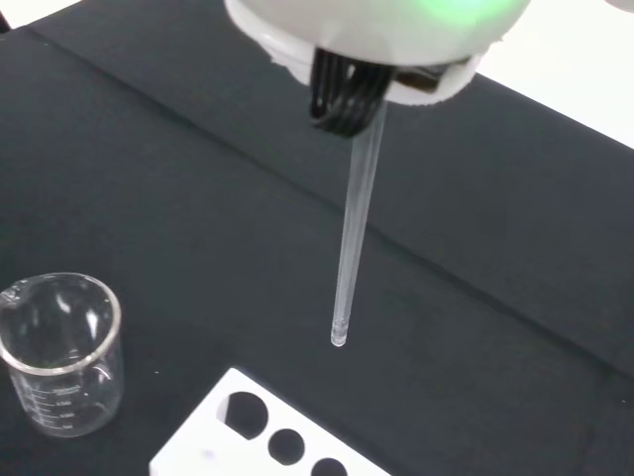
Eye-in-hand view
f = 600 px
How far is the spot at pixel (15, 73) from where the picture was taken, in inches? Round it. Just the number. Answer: 25
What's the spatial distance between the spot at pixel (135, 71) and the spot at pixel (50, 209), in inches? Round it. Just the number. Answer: 9
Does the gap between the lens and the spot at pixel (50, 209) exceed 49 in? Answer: No.
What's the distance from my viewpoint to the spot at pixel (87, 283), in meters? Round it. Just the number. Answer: 0.38
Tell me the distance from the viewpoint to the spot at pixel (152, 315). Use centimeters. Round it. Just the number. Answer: 49
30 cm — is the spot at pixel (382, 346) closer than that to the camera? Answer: No.
